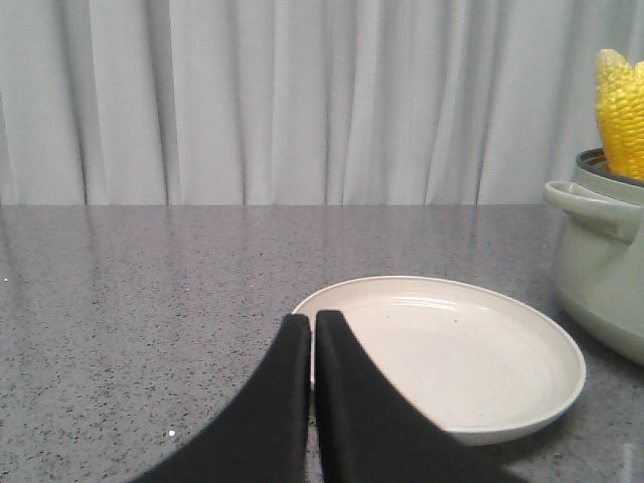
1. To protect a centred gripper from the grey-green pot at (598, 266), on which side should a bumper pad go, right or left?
right
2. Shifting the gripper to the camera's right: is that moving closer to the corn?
yes
